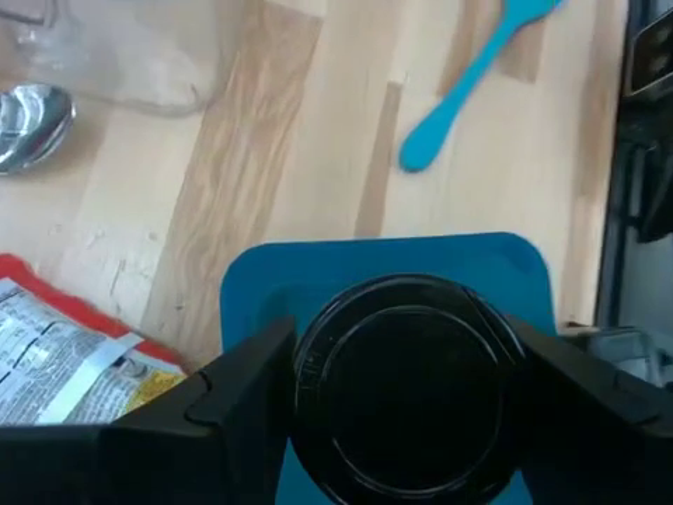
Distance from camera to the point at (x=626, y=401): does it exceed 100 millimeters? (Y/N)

N.

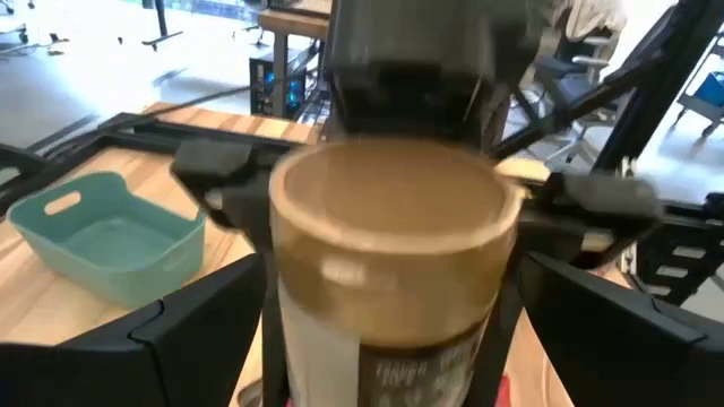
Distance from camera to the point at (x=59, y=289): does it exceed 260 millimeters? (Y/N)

Y.

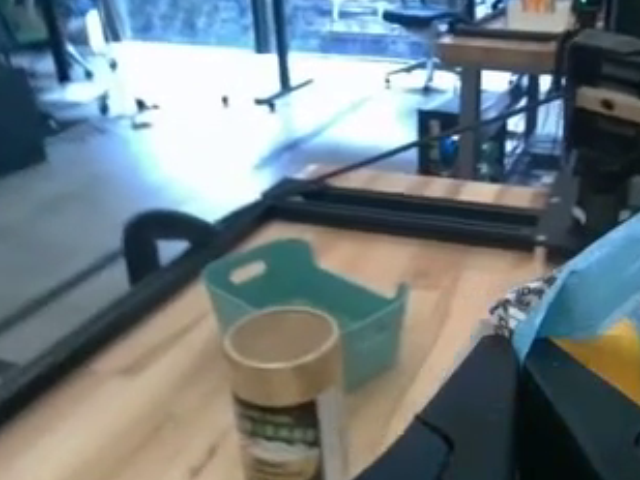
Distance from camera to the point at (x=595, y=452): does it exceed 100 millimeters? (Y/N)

N.

